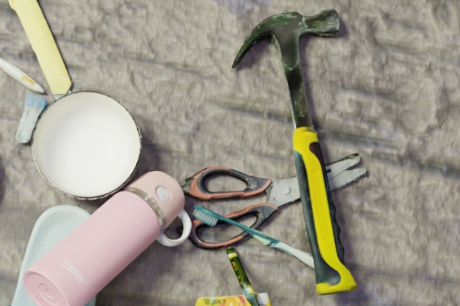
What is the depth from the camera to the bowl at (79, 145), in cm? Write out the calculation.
Opposite edges: (31, 145), (141, 145)
Actual size across the view: about 12.0 cm
Apparent size = 141 - 31 = 110 px
Focal length: about 850 px
Depth = focal length * actual size / apparent size = 850 * 12.0 / 110 = 92.7 cm
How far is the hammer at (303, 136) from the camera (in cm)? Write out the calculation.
Opposite edges: (301, 14), (317, 292)
Actual size across the view: about 30.9 cm
Apparent size = sqrt((317 - 301)^2 + (292 - 14)^2) = 278 px
Depth = focal length * actual size / apparent size = 850 * 30.9 / 278 = 94.5 cm
